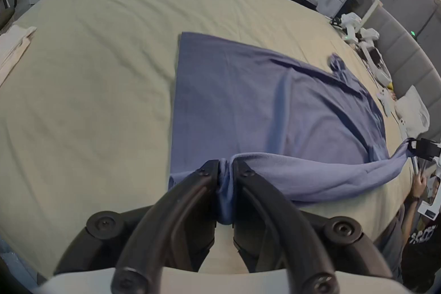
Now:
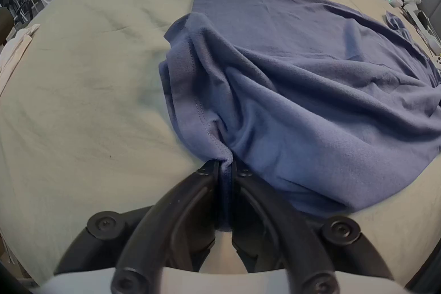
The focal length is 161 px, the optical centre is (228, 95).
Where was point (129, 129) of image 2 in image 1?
[145, 138]
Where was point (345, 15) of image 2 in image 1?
[285, 65]
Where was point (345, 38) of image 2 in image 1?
[278, 88]
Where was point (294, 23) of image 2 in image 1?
[244, 74]
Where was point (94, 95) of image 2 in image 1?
[116, 115]
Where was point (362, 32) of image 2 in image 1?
[295, 79]
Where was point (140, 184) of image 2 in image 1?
[153, 167]
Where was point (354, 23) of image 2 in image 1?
[290, 72]
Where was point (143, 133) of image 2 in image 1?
[153, 140]
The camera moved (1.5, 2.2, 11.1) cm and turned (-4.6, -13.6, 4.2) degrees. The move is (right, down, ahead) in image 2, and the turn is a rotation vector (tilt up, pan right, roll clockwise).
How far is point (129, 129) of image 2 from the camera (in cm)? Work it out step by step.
In image 1: (145, 138)
Lens distortion: too large to triangulate
Depth by eye ≈ 10.3 cm
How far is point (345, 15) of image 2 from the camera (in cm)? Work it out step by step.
In image 1: (285, 65)
Lens distortion: too large to triangulate
Depth by eye ≈ 20.1 cm
